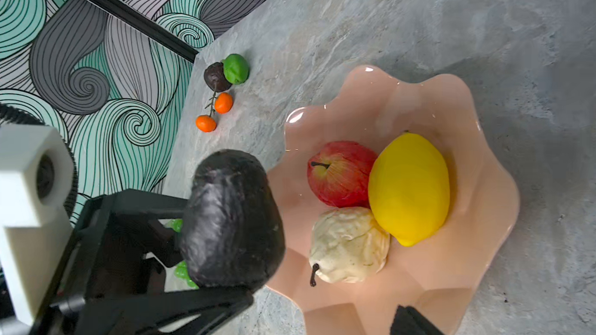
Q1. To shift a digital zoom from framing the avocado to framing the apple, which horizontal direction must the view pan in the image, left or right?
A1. right

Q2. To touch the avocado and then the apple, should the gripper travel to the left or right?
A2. right

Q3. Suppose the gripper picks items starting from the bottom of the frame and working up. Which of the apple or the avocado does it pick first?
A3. the avocado

